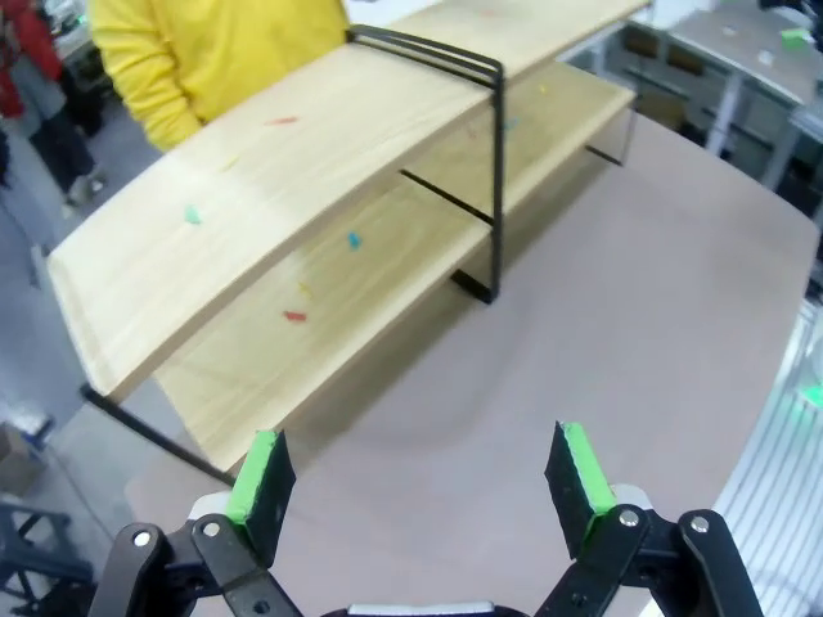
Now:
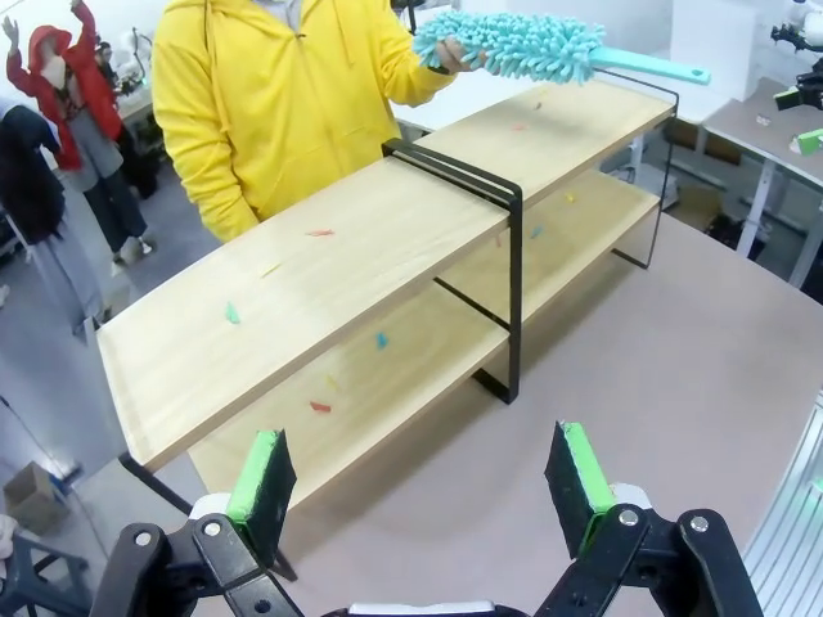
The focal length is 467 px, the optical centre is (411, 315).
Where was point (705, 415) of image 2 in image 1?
[691, 313]
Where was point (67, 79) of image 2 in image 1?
[4, 26]
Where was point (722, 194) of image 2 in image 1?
[684, 103]
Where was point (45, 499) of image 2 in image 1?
[21, 458]
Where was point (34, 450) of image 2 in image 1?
[5, 409]
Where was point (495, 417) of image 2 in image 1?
[476, 318]
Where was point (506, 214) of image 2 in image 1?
[488, 92]
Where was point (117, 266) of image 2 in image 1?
[69, 208]
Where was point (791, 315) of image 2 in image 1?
[770, 217]
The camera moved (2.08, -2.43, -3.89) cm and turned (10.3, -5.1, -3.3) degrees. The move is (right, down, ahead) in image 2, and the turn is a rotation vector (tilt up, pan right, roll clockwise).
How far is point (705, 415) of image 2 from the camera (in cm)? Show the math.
In image 1: (691, 313)
Lens distortion: too large to triangulate
Depth: about 60.5 cm
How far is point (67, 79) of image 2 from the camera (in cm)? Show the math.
In image 1: (4, 26)
Lens distortion: too large to triangulate
Depth: about 160.2 cm
